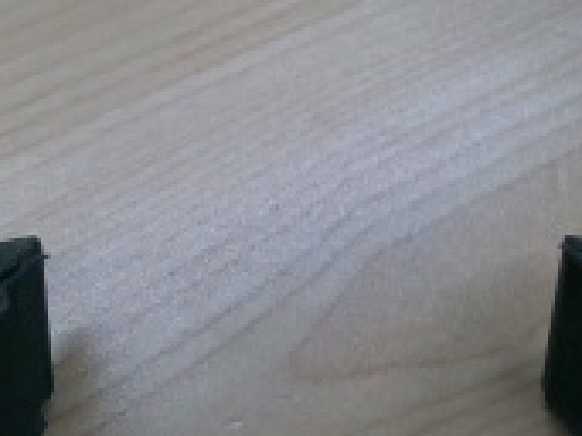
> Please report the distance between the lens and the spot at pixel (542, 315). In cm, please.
11.2
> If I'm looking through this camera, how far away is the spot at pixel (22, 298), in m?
0.079
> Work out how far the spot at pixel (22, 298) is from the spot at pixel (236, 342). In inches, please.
1.4
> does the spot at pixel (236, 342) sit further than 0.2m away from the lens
no
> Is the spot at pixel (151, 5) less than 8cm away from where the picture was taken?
no
